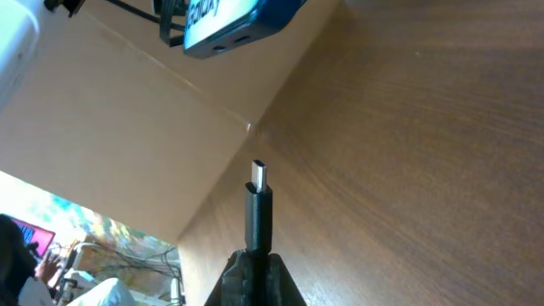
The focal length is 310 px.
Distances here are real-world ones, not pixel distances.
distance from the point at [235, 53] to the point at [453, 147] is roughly 55.0 centimeters
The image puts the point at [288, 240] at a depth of 51.3 centimeters.
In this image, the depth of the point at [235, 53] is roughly 76.4 centimeters.
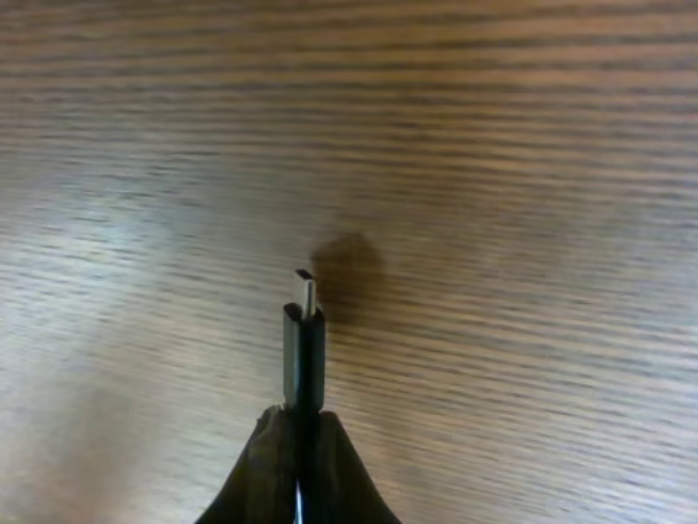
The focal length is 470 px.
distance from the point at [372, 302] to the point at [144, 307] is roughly 5.6 centimeters
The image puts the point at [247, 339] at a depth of 10.4 centimeters.
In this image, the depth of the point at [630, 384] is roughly 8.4 centimeters.
